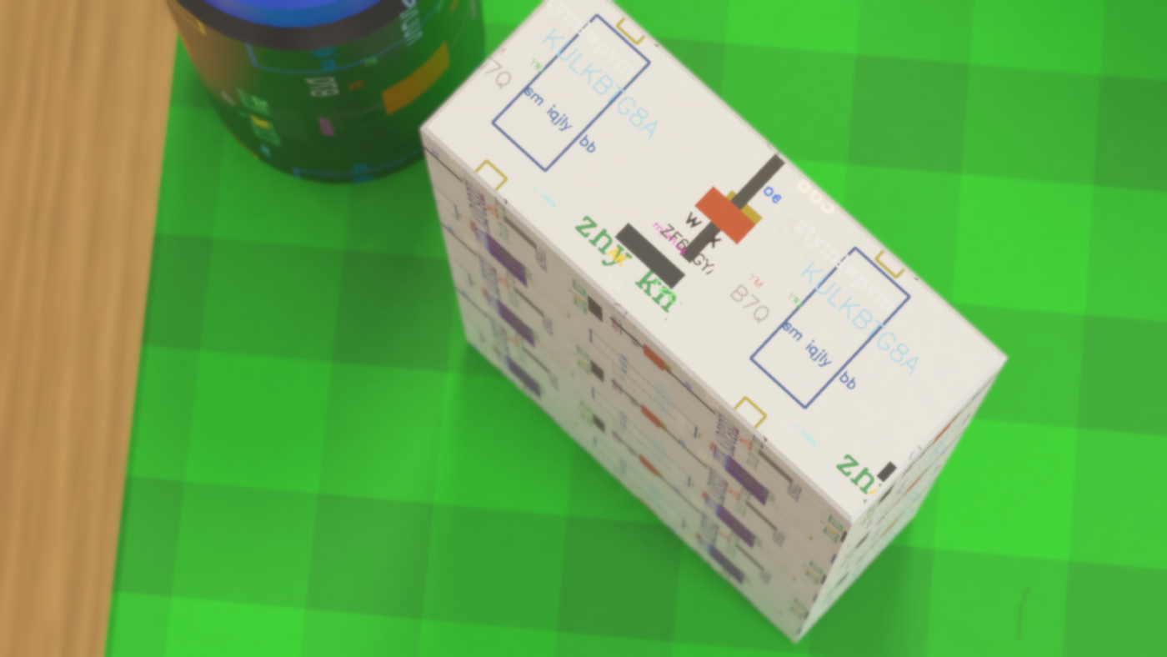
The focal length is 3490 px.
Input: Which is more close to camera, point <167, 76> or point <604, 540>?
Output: point <604, 540>
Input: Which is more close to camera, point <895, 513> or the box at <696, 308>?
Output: box at <696, 308>
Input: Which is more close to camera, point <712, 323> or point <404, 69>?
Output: point <712, 323>
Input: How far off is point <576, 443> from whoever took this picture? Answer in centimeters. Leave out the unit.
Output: 72.1
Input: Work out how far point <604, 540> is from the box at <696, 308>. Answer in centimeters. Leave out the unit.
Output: 17.9
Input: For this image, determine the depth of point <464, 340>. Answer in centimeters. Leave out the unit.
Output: 72.6
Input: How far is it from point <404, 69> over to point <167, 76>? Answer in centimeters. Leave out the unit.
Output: 93.9
